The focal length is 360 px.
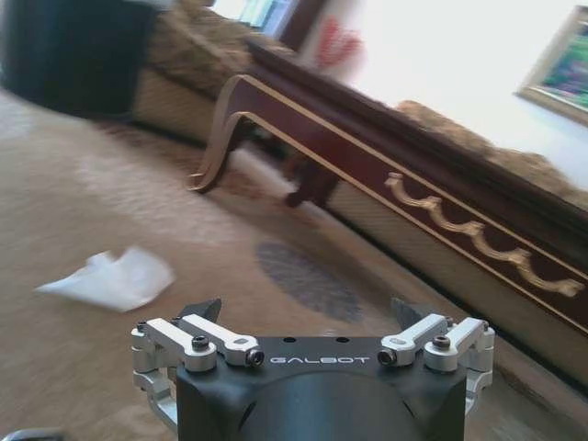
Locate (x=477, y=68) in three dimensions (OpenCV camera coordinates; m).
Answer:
(1.398, -1.154, 2.640)

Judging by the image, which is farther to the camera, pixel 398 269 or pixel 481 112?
pixel 481 112

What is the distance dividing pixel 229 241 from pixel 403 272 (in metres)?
1.191

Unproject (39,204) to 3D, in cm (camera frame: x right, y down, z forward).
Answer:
(-45.3, -3.5, 64.6)

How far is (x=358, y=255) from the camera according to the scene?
1647 mm

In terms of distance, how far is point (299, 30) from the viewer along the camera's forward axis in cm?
310.4

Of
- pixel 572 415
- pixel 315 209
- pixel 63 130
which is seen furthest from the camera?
pixel 315 209

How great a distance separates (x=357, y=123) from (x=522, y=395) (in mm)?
1024

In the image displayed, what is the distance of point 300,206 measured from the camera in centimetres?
181.0

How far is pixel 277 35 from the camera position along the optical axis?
294.9 centimetres

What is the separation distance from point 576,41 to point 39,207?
124.34 inches

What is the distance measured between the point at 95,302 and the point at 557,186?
2568 millimetres

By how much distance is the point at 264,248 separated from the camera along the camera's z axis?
107.4 cm

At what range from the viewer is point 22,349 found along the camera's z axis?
0.392m

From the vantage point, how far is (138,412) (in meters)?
0.400

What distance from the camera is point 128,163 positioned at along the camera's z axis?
3.570 ft

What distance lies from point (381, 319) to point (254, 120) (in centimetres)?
71.1

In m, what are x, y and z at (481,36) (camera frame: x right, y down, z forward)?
(1.429, -1.390, 2.630)

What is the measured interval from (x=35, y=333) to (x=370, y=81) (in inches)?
120.62

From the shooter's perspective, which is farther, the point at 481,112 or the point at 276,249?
the point at 481,112

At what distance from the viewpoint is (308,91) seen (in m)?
0.996

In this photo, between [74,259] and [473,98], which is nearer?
[74,259]

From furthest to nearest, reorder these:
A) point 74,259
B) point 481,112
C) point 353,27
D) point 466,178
point 353,27 > point 481,112 > point 466,178 > point 74,259
